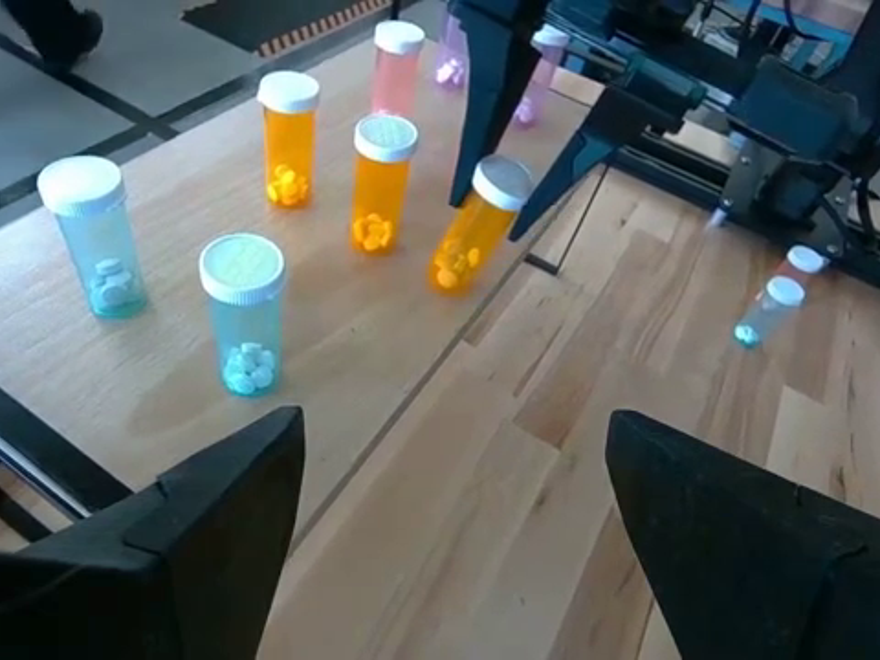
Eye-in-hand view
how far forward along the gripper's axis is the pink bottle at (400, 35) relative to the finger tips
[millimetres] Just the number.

261

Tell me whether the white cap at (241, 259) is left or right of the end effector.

left

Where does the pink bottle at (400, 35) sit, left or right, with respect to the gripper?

left

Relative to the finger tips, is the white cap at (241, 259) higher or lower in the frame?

higher

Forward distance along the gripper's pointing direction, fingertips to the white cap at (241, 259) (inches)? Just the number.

3.6

